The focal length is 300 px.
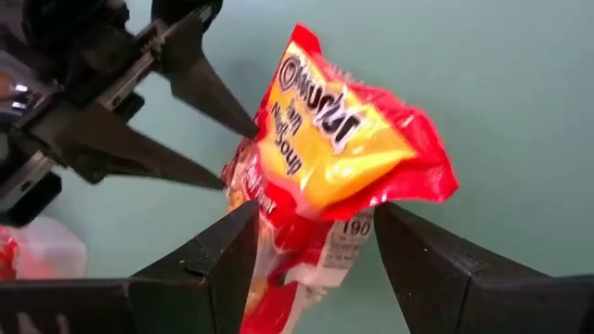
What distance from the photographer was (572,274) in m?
0.11

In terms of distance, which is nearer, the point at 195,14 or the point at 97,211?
the point at 195,14

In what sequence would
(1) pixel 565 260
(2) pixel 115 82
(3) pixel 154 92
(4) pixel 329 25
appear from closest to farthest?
(1) pixel 565 260 → (2) pixel 115 82 → (4) pixel 329 25 → (3) pixel 154 92

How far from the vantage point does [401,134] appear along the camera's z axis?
9.4cm

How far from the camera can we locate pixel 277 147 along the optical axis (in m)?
0.13

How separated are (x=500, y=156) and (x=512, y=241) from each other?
0.04 meters

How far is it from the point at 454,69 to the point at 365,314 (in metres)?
0.13

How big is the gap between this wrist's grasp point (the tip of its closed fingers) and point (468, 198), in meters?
0.07

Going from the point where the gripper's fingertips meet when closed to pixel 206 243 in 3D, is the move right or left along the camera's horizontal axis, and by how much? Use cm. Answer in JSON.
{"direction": "left", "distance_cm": 3.2}

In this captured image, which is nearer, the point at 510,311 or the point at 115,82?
the point at 510,311

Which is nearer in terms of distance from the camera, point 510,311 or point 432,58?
point 510,311

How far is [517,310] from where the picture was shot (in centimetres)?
5.0

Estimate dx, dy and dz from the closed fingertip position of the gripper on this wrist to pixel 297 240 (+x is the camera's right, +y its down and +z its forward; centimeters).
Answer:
(-1.1, 0.9, 0.8)

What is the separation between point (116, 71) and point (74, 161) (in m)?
0.05

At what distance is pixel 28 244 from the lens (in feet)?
1.12

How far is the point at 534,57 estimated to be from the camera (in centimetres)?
12.5

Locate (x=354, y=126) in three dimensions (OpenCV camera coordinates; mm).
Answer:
(19, -14, 102)

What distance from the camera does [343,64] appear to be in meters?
0.18

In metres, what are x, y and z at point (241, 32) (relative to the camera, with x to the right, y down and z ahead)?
(-0.046, -0.112, 0.247)

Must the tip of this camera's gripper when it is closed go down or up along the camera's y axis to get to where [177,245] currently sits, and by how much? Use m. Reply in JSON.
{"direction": "down", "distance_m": 0.051}

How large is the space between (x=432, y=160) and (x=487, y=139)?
0.202 feet

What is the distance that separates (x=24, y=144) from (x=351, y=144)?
6.13 inches

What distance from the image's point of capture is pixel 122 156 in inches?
6.22

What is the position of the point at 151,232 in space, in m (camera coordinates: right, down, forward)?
(-0.148, 0.065, 0.306)

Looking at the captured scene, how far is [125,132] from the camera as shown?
0.529ft

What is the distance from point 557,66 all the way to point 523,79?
11 mm

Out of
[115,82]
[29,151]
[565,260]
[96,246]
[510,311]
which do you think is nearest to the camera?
[510,311]
